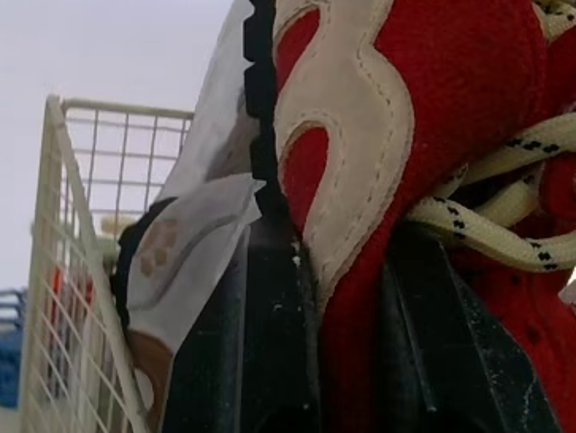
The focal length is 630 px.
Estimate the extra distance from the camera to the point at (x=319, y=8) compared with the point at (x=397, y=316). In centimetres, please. 2.2 cm
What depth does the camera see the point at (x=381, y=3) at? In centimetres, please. 7.8 cm
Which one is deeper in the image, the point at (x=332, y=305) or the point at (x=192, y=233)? The point at (x=192, y=233)
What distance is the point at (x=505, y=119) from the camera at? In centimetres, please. 7.4 cm
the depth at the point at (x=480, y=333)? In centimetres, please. 6.5 cm
